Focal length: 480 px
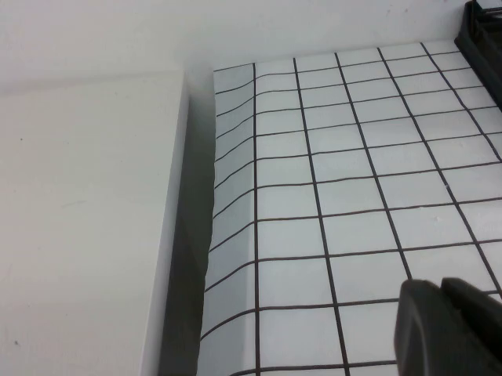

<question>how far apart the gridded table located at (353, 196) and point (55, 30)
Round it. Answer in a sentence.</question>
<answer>Taking depth into account, the gridded table located at (353, 196) and point (55, 30) are 0.39 metres apart.</answer>
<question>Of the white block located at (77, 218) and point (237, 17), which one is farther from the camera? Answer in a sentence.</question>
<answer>Of point (237, 17) and the white block located at (77, 218), the one sitting further away is point (237, 17).</answer>
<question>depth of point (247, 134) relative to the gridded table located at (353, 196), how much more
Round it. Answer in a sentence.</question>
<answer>The depth of point (247, 134) exceeds that of the gridded table located at (353, 196) by 0.09 metres.</answer>
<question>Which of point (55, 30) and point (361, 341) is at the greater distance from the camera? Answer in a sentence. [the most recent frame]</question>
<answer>Comparing point (361, 341) and point (55, 30), the more distant object is point (55, 30).</answer>
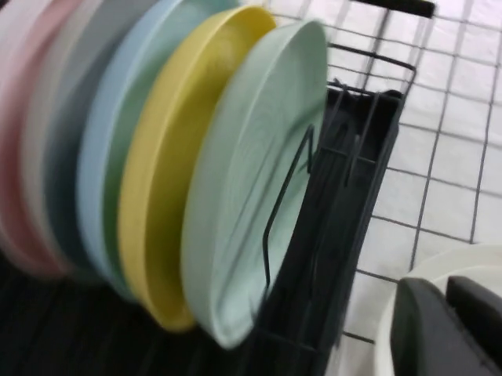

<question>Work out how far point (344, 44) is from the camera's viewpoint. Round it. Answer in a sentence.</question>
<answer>The camera sees point (344, 44) at a depth of 0.51 metres.</answer>
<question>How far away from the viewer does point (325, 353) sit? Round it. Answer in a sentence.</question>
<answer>The camera depth at point (325, 353) is 0.33 metres.</answer>
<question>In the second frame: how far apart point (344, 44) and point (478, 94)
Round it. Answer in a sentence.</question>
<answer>A string stretched from point (344, 44) to point (478, 94) would measure 0.14 metres.</answer>
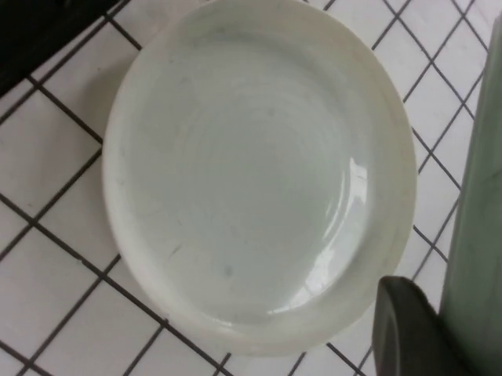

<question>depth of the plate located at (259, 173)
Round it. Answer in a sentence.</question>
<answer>In camera coordinates, the plate located at (259, 173) has a depth of 0.28 metres.</answer>
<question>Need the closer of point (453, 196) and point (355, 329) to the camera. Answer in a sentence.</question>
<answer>Between point (453, 196) and point (355, 329), the one that comes first in depth is point (355, 329).</answer>
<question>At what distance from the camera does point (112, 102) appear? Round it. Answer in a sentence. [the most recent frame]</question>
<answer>The camera depth at point (112, 102) is 0.25 metres.</answer>
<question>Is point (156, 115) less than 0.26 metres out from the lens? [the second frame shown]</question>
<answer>Yes</answer>
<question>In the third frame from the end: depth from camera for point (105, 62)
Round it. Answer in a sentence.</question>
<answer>The range from the camera to point (105, 62) is 0.56 metres.</answer>
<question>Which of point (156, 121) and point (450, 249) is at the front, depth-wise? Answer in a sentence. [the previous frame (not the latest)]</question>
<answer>Measured from the camera, the closer of point (156, 121) and point (450, 249) is point (156, 121).</answer>
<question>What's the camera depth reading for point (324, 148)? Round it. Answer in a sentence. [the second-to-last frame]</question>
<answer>Along the camera's viewing axis, point (324, 148) is 0.42 metres out.</answer>
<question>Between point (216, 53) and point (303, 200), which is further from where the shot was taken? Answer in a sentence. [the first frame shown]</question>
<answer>Of point (303, 200) and point (216, 53), the camera is farther from point (216, 53).</answer>
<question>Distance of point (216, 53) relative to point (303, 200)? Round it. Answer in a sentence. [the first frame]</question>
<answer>Measured in 3D, the distance from point (303, 200) to point (216, 53) is 0.26 metres.</answer>
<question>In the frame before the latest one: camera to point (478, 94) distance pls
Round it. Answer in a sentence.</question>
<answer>The distance between the camera and point (478, 94) comes out to 0.47 metres.</answer>
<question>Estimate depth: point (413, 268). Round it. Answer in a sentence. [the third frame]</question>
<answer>Looking through the camera, point (413, 268) is about 0.33 metres away.</answer>
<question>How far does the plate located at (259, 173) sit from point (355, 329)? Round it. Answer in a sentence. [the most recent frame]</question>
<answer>The plate located at (259, 173) lies at a distance from point (355, 329) of about 0.12 metres.</answer>
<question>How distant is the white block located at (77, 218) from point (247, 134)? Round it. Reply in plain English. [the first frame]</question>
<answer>Straight-line distance, point (247, 134) to the white block located at (77, 218): 0.17 metres.</answer>
